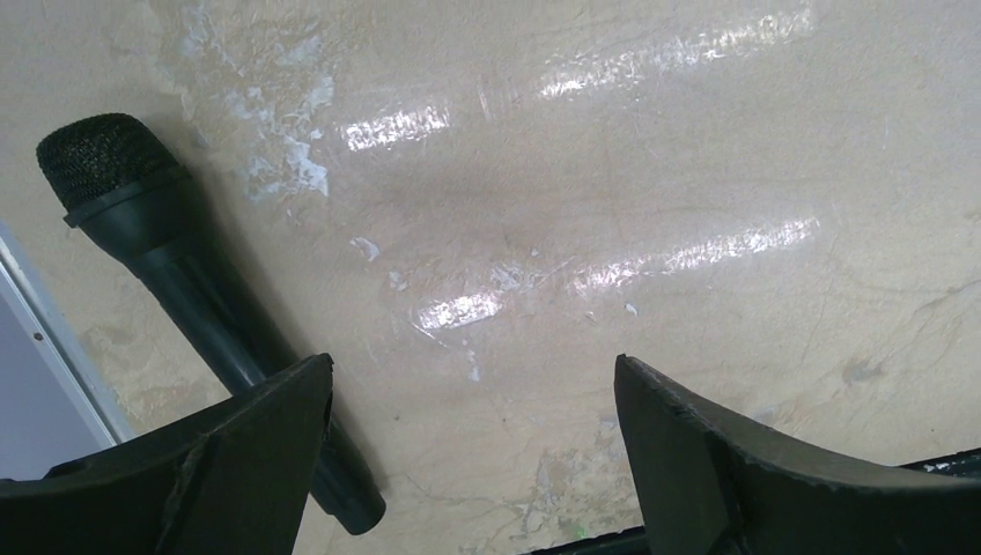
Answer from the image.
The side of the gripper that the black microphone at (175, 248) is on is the left.
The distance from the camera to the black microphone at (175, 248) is 21 centimetres.
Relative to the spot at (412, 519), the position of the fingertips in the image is higher.
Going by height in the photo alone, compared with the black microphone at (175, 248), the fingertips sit lower.
